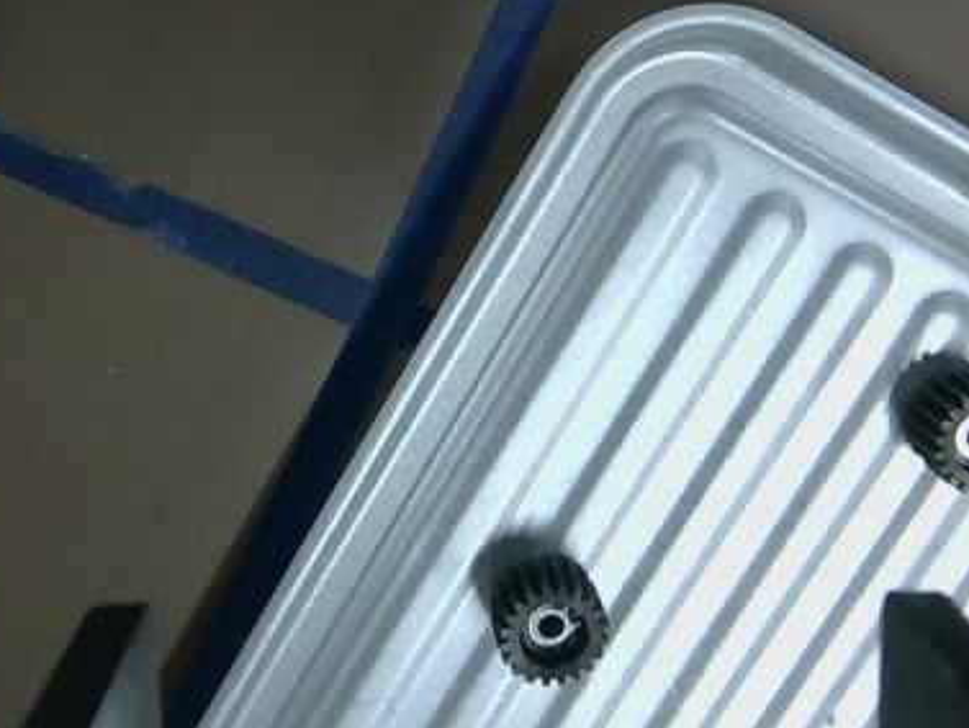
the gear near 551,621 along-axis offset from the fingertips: 6.7 centimeters
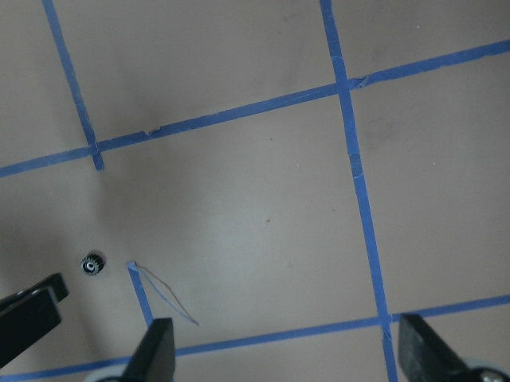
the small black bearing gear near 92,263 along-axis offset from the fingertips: 22.7 centimeters
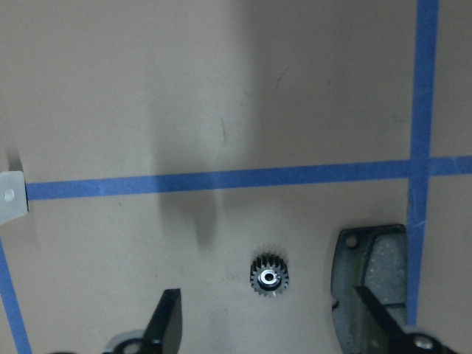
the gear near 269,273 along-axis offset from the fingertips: 3.6 centimeters
